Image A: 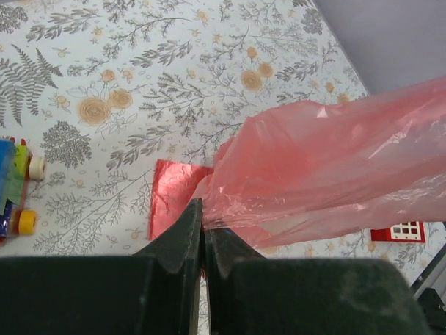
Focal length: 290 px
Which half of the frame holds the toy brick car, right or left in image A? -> Left
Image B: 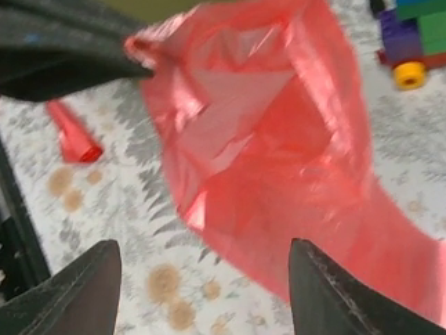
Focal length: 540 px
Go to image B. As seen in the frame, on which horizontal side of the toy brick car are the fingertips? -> Left
